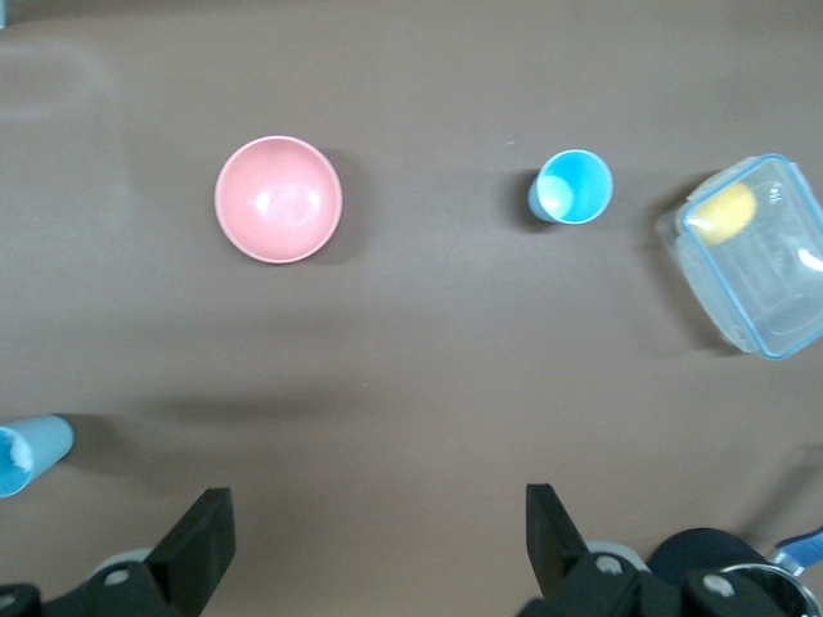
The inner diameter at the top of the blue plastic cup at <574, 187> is 6.9 centimetres.
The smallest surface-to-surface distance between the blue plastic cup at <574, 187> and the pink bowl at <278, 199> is 20.4 centimetres.
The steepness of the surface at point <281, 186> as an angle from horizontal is 14 deg.
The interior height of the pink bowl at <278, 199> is 4.0 centimetres.
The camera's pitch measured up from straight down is 4 deg.
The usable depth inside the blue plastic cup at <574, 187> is 7.9 centimetres.
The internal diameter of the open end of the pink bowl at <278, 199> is 12.6 centimetres.
